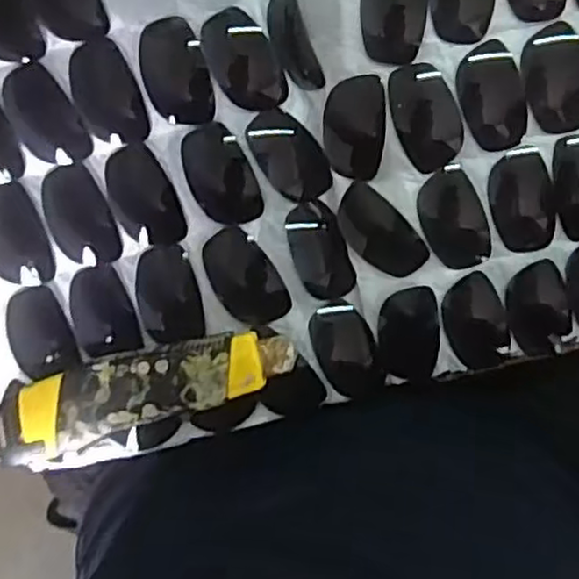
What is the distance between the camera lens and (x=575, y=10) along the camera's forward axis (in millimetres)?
308

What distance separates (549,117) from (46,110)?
0.276 m

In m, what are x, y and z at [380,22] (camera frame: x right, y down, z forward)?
(0.047, -0.139, 0.336)

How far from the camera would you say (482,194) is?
0.346 m

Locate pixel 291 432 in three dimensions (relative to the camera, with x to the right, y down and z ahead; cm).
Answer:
(0.4, 7.2, 40.4)

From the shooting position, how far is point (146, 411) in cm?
38.6

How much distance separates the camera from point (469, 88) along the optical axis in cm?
35.2

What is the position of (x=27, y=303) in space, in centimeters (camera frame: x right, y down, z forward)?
(-14.0, 0.2, 40.8)

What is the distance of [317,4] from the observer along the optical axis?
321 millimetres

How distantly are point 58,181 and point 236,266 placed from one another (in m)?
0.107

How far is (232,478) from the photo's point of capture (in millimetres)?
426

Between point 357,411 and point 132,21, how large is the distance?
241mm

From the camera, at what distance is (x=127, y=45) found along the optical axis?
1.126 ft

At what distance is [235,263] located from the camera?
0.406 metres

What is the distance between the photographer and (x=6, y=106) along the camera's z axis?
1.200 ft
